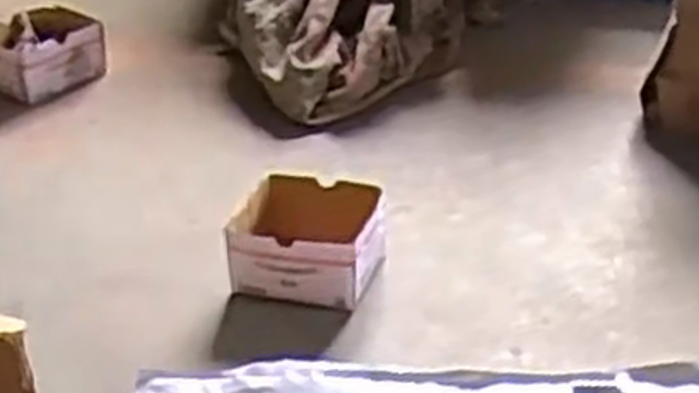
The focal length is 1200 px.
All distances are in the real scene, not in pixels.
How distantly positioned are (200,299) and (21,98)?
68.5cm

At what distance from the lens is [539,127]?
173.1cm

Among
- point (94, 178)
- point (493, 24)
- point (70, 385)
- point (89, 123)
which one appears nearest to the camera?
point (70, 385)

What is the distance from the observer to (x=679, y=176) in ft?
5.149

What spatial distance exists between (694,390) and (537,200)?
1.282 ft

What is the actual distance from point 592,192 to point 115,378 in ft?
2.160

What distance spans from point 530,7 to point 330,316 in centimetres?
105.5

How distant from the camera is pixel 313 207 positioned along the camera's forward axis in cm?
136.4

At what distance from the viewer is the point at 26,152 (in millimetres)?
1687

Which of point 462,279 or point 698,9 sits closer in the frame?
point 462,279

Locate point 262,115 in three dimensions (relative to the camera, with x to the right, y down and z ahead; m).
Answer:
(-0.127, -0.118, 1.742)

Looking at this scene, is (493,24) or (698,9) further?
(493,24)

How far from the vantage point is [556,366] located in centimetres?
123.5

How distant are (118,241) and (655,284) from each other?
0.631m

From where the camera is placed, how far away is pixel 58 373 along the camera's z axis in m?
1.248

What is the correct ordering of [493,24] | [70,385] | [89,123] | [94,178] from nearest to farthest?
[70,385]
[94,178]
[89,123]
[493,24]

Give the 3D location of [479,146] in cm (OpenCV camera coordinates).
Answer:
(18.1, -7.0, 167.9)

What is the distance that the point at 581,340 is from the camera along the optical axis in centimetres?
128.0

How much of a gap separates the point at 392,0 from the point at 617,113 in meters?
0.379

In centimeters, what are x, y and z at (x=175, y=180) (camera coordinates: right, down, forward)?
(-22.9, -2.1, 157.0)

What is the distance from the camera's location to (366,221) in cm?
133.6

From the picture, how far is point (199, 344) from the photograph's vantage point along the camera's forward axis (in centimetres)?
127.3
